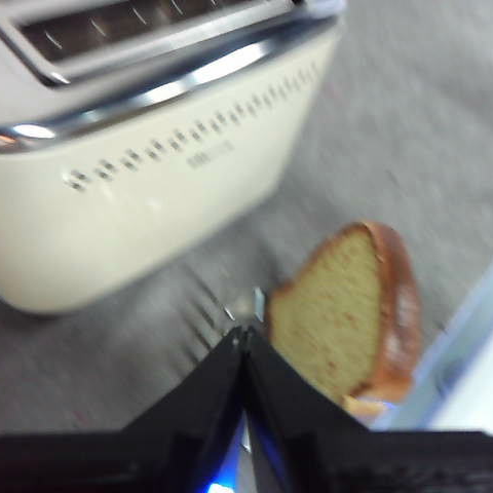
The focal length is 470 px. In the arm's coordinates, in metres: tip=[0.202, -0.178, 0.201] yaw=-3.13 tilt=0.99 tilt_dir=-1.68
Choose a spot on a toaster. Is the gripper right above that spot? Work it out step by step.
Toaster: pixel (111, 194)
Where the gripper would land: (190, 471)
Error right in the picture ~ -0.056 m
Error up in the picture ~ 0.101 m
Picture right, in the arm's axes = (cos(yaw), sin(yaw)) = (cos(-3.13), sin(-3.13)) = (-1.000, -0.012)
Picture up, in the arm's axes = (-sin(yaw), cos(yaw)) = (0.012, -1.000)
Move = error right * picture right + error up * picture up = -0.056 * (-1.000, -0.012) + 0.101 * (0.012, -1.000) = (0.057, -0.100) m
Target = tip + move = (0.202, -0.178) + (0.057, -0.100) = (0.259, -0.278) m
Length of the move = sqrt(0.057**2 + (-0.100)**2) = 0.115 m
Lined up (within 0.02 m)? 0.115 >= 0.02, so no
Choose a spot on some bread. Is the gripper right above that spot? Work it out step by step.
Bread: pixel (344, 308)
Where the gripper would land: (190, 471)
Error right in the picture ~ 0.071 m
Error up in the picture ~ 0.064 m
Picture right, in the arm's axes = (cos(yaw), sin(yaw)) = (cos(-3.13), sin(-3.13)) = (-1.000, -0.012)
Picture up, in the arm's axes = (-sin(yaw), cos(yaw)) = (0.012, -1.000)
Move = error right * picture right + error up * picture up = 0.071 * (-1.000, -0.012) + 0.064 * (0.012, -1.000) = (-0.070, -0.065) m
Target = tip + move = (0.202, -0.178) + (-0.070, -0.065) = (0.132, -0.243) m
Length of the move = sqrt((-0.070)**2 + (-0.065)**2) = 0.096 m
Lined up (within 0.02 m)? 0.096 >= 0.02, so no
